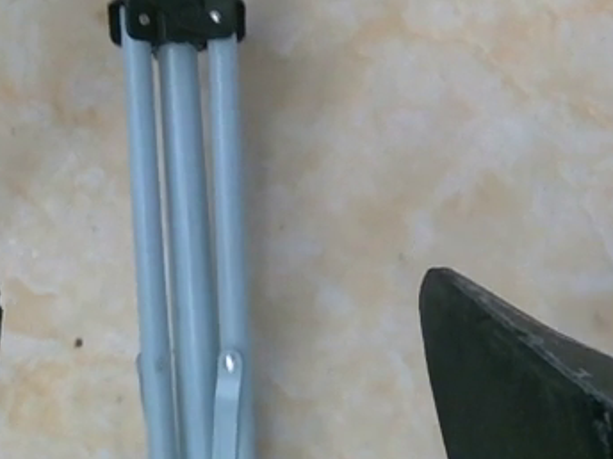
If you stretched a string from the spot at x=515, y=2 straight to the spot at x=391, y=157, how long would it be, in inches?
4.3
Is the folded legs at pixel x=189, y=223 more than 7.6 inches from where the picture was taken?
Yes
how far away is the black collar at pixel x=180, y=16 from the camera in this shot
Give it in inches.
13.0
